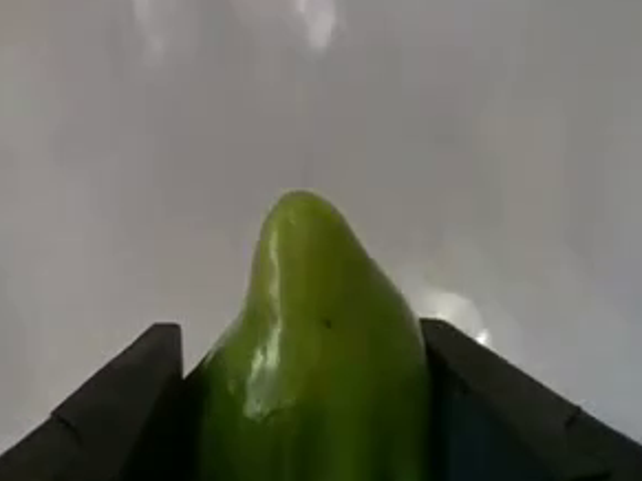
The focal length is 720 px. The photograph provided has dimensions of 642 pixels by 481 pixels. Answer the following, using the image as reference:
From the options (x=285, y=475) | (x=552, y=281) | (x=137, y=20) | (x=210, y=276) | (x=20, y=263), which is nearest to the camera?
(x=285, y=475)

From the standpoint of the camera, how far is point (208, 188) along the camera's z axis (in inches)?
8.24

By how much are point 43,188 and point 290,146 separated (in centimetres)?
8.6

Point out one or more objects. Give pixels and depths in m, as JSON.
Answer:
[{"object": "green cucumber", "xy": [307, 411], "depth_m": 0.077}]

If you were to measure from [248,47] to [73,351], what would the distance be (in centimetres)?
11.0

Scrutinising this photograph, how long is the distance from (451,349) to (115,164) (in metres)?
0.159

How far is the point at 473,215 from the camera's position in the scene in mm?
182

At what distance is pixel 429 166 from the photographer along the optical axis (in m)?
0.192

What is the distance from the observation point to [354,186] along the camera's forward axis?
19.5 cm

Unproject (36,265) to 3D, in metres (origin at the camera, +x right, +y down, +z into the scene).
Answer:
(-0.089, 0.008, 0.214)

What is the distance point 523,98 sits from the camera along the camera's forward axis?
0.193 meters

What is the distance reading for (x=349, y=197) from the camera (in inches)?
7.64

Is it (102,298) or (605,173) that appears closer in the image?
(605,173)

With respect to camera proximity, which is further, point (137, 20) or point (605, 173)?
point (137, 20)

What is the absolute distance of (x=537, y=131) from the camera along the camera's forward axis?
0.616 ft

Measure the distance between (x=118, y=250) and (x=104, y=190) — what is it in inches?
0.93

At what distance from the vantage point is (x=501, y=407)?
0.078 m

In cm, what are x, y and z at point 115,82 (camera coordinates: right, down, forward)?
(-7.1, -5.5, 24.1)
